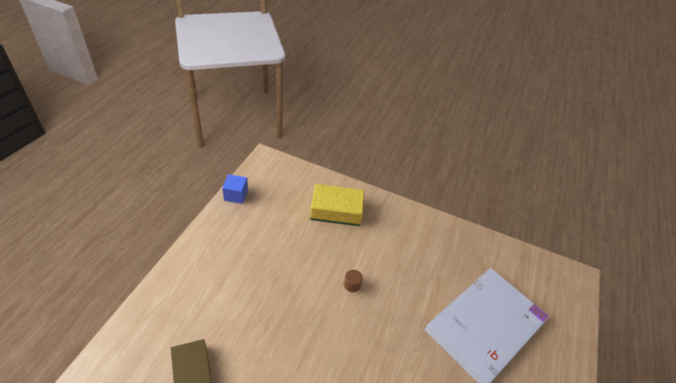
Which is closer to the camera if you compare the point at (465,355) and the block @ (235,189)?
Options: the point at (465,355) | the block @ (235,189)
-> the point at (465,355)
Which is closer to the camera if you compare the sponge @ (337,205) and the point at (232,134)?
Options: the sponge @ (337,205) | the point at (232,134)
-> the sponge @ (337,205)
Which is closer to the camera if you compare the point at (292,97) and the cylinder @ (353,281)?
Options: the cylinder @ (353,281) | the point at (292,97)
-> the cylinder @ (353,281)
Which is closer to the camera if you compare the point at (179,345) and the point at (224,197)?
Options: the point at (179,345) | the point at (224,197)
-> the point at (179,345)
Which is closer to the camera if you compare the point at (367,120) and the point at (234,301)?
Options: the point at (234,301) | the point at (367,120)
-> the point at (234,301)
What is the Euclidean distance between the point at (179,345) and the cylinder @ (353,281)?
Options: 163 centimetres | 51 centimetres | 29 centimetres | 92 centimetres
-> 29 centimetres
